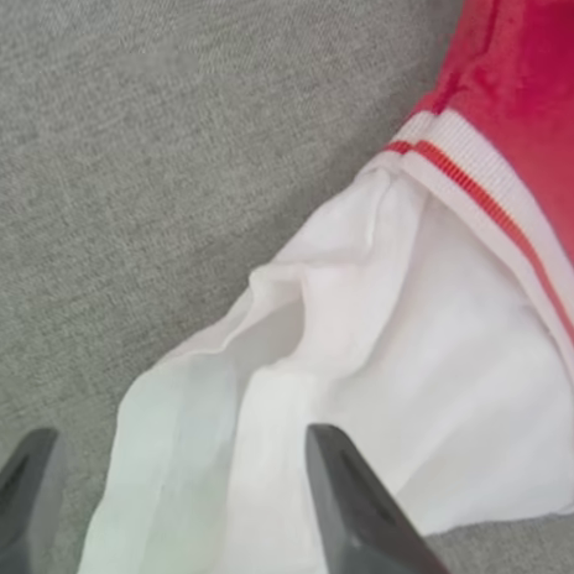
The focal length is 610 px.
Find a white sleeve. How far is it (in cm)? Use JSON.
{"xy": [381, 339], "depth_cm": 13.1}
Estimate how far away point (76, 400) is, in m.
0.160
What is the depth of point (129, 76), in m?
0.158
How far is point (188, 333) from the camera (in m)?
0.159
